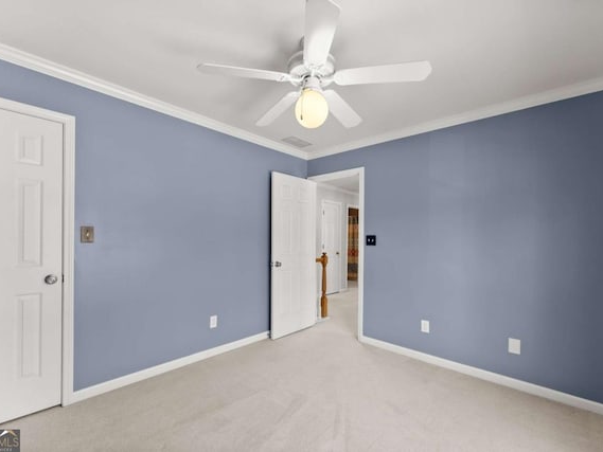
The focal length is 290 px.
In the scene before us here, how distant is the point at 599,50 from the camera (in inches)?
77.0

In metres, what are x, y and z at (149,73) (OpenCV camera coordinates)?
(-1.16, -1.16, 2.19)

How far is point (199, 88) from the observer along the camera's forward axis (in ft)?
7.84

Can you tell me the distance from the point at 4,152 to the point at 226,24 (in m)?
1.69

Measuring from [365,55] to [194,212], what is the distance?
2047mm

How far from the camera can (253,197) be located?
3.50m

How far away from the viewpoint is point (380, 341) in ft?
11.3

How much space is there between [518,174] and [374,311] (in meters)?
2.01

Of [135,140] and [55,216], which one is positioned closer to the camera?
[55,216]

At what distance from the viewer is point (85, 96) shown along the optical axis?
2.22m

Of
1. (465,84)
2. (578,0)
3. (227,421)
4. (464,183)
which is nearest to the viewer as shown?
(578,0)

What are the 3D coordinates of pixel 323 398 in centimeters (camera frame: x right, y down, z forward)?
(17, 136, 231)

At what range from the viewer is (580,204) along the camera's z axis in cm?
237

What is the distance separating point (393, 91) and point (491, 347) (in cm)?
244

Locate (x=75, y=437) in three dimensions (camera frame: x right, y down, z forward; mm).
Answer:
(-1409, 1321, 1770)

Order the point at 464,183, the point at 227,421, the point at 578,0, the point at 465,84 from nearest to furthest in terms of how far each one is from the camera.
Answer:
the point at 578,0
the point at 227,421
the point at 465,84
the point at 464,183

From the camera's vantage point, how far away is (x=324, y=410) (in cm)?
216

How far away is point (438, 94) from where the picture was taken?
254 cm

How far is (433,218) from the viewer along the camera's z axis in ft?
10.2

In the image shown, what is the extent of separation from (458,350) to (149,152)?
3.47m

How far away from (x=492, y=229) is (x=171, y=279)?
3.03 m

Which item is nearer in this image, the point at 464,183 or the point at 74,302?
the point at 74,302

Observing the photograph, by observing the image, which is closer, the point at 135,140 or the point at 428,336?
the point at 135,140
